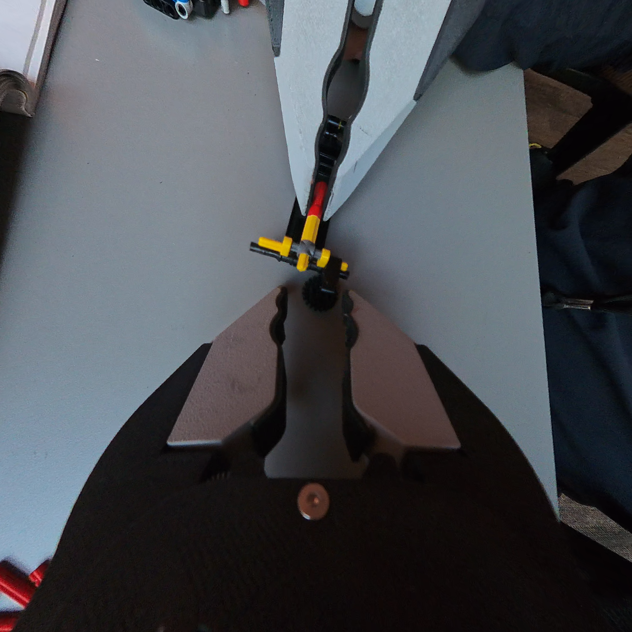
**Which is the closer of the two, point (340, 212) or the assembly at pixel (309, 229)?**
That would be the assembly at pixel (309, 229).

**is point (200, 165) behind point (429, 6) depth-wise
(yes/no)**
Yes.

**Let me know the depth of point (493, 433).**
I'd estimate 6.6 cm.

